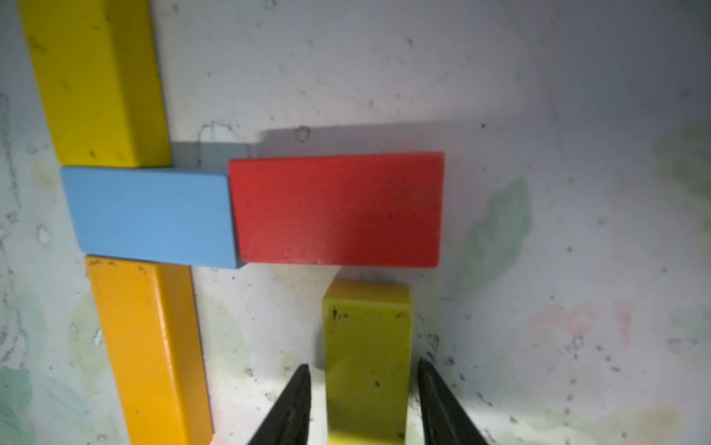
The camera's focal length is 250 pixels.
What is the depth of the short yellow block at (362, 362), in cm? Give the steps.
True size ≈ 2.9 cm
Opposite edges: (324, 362), (411, 362)
Apparent size = 411 - 324 = 87 px
Depth = focal length · true size / apparent size = 250 · 2.9 / 87 = 8.3 cm
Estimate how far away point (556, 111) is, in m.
0.07
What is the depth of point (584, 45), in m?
0.06
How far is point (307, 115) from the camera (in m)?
0.08
